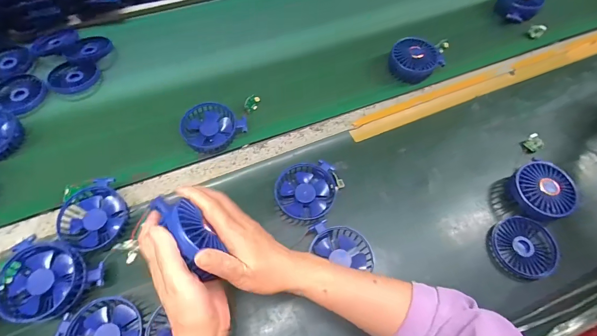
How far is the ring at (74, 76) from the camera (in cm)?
58.9
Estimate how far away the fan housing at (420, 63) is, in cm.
61.5
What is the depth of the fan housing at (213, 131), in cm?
54.2
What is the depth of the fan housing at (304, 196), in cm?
49.1
